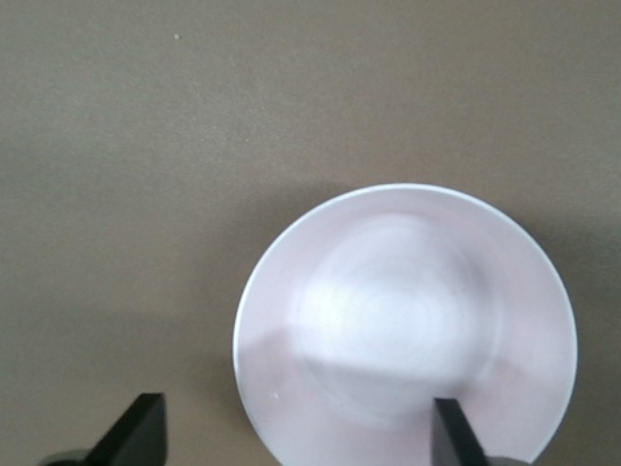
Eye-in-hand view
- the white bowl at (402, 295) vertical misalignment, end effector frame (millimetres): up: 33
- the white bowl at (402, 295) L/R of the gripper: right
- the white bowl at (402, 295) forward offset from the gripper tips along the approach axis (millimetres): 58
